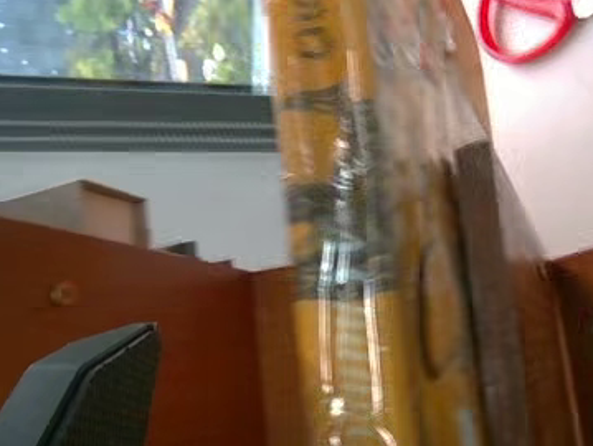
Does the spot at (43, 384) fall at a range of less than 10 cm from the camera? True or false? True.
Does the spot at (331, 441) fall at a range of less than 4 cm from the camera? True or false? False.
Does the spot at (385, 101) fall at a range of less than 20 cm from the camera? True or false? True.
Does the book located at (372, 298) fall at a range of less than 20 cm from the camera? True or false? True.
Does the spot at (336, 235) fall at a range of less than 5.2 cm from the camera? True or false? False.
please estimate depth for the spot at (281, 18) 9.8 cm.
